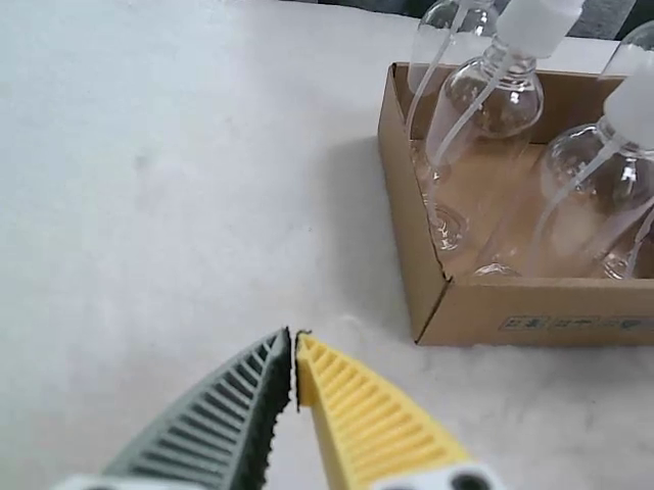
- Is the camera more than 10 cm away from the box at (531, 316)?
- Yes
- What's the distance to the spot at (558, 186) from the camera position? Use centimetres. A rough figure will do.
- I'd say 17 cm.
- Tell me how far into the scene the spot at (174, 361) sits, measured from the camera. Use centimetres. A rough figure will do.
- Estimated at 19 cm.
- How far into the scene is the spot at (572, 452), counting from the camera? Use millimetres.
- It's roughly 182 mm from the lens.
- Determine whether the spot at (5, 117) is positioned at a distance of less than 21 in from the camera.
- Yes
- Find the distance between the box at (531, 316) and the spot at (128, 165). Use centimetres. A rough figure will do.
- Best guess: 22 cm.
